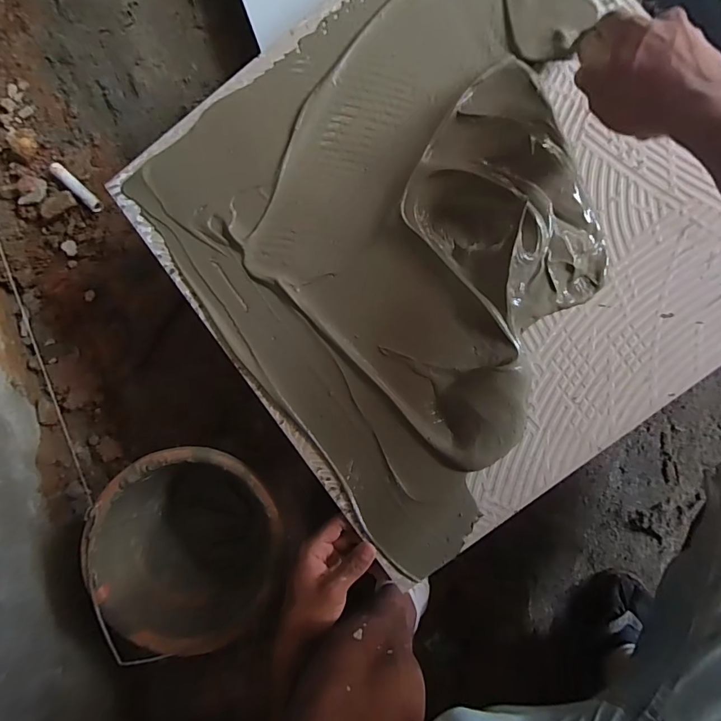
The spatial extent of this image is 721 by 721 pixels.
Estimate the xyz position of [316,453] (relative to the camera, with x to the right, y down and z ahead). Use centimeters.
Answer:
(-5.0, 10.6, 48.3)

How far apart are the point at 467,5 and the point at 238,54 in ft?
1.224

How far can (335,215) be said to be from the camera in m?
0.482

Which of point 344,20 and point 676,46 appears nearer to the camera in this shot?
point 676,46

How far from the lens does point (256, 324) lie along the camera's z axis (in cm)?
49.4

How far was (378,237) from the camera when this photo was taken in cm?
47.4

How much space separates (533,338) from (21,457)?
75.0 centimetres

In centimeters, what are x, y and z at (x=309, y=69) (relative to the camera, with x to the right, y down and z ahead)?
(-5.9, -33.9, 49.2)

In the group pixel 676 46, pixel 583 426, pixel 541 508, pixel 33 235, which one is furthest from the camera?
pixel 33 235

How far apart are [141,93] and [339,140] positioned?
424 mm

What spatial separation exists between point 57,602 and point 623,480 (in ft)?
2.746

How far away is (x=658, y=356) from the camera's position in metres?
0.450

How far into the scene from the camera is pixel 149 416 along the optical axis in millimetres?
704

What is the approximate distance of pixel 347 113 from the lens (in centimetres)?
49.0

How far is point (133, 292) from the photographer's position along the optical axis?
0.705 m

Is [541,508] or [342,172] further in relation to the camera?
[541,508]

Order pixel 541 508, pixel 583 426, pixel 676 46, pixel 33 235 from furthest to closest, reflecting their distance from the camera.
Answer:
1. pixel 33 235
2. pixel 541 508
3. pixel 583 426
4. pixel 676 46

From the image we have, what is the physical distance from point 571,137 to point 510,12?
0.155m

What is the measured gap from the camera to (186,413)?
709mm

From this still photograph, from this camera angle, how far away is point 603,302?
1.500 ft

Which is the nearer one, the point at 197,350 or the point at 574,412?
the point at 574,412

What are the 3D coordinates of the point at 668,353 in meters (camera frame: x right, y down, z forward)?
(0.327, -0.007, 0.449)

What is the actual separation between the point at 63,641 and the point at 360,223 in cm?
68.4
